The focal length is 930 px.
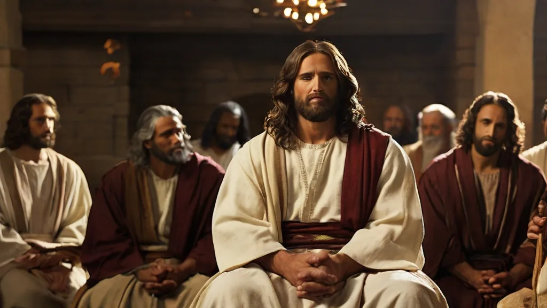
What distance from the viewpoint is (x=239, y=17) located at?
35.3 feet

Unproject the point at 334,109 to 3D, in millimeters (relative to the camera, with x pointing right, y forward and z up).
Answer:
(301, 4562, 217)

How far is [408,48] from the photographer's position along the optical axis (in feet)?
38.5

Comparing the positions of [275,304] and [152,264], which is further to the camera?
[152,264]

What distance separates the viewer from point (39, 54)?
11117 millimetres

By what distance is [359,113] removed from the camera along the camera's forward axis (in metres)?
4.67

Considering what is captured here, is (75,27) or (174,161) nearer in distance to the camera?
(174,161)

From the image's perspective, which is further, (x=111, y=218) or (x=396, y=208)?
(x=111, y=218)

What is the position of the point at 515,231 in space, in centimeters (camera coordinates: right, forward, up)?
(146, 561, -47)

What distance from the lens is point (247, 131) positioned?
858cm

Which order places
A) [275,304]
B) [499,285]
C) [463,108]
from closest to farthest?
[275,304], [499,285], [463,108]

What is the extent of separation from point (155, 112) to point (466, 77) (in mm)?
5230

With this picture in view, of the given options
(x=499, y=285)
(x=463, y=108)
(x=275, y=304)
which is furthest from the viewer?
(x=463, y=108)

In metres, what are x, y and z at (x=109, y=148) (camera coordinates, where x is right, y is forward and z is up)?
(-1.95, 11.01, 0.06)

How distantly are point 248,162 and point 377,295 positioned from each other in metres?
0.97

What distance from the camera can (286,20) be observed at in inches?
420

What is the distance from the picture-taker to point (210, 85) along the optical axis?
460 inches

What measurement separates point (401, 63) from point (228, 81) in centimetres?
221

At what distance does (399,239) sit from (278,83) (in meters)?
1.00

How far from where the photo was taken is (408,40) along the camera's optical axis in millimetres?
11703

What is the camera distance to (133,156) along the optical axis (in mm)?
6109

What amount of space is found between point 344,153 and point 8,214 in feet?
9.34

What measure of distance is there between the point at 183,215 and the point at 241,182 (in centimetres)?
139
